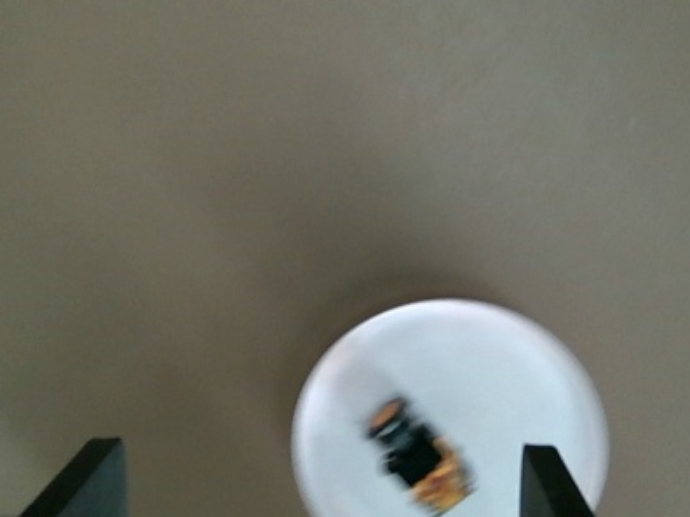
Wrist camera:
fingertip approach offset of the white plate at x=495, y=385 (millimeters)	234
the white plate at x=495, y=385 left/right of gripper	right
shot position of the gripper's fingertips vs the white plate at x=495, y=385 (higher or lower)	lower
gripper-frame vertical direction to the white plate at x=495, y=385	down
